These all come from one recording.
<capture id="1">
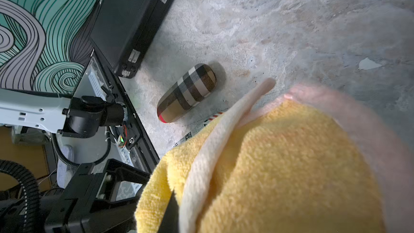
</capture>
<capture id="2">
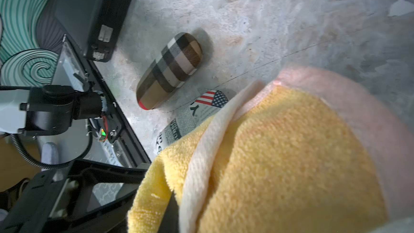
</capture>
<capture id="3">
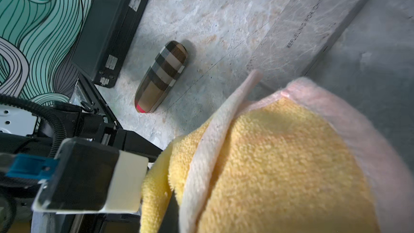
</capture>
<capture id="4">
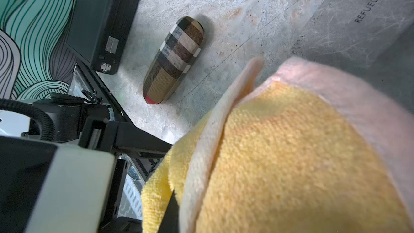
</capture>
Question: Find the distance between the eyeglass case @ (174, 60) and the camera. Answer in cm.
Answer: Around 26.9 centimeters

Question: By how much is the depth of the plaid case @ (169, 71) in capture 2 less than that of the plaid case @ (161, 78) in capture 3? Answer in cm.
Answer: 5.7 centimeters

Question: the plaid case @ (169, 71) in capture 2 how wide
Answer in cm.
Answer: Around 6.1 centimeters

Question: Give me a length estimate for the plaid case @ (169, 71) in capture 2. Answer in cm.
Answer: Around 15.5 centimeters

